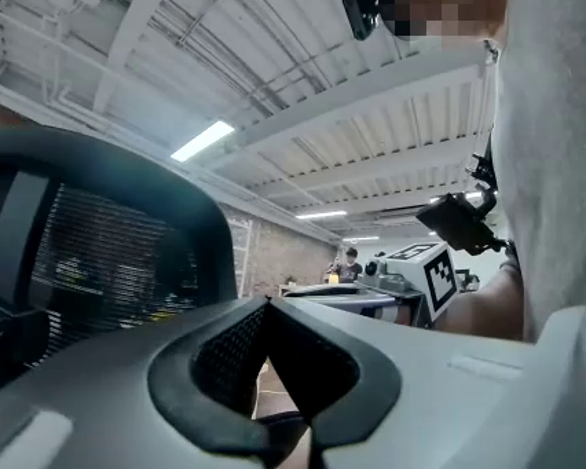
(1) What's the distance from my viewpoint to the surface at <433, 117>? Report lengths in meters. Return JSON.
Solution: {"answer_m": 2.167}
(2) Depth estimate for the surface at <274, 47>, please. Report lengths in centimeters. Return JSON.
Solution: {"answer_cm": 142.4}
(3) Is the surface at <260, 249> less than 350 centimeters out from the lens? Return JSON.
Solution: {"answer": false}
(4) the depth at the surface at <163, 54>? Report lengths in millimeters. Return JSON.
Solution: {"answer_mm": 1350}
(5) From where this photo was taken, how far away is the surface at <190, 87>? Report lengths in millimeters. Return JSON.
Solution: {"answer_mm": 1838}
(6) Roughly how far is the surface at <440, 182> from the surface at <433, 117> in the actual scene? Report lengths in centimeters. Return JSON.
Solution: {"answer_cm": 213.4}
